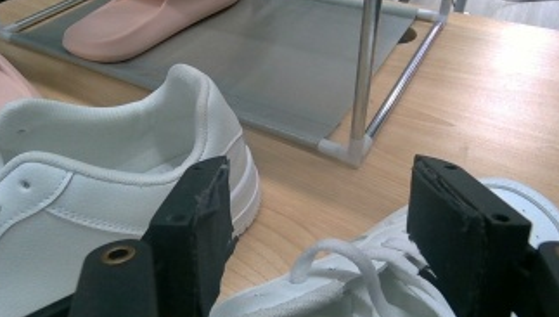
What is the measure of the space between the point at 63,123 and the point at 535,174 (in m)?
0.315

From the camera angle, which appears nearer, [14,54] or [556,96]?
[556,96]

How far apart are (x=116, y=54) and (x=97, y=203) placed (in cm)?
27.3

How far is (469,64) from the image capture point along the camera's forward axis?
0.372 meters

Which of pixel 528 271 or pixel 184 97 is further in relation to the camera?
pixel 184 97

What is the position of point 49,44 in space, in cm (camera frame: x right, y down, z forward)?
(-27.6, -13.7, 45.7)

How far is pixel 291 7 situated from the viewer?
1.575 feet

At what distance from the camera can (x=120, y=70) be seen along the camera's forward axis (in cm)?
39.9

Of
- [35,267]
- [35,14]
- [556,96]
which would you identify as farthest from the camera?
[35,14]

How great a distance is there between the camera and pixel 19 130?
0.628ft

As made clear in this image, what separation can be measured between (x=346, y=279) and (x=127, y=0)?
1.505 ft

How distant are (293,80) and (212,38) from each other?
5.13 inches

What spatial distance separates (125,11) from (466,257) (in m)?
0.465

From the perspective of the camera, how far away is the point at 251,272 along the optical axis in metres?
0.232

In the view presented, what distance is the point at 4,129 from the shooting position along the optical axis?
0.186 metres

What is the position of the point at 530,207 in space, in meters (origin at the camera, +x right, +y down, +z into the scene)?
(0.126, 0.024, 0.184)

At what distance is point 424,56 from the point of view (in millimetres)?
386

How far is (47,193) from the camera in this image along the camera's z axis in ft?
0.537

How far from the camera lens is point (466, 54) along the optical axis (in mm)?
385

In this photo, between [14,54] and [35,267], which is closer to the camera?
[35,267]

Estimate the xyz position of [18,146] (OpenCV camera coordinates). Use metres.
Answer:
(-0.134, -0.006, 0.195)

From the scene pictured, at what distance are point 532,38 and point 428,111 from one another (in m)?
0.182

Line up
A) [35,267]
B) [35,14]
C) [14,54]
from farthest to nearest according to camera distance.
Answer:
[35,14], [14,54], [35,267]
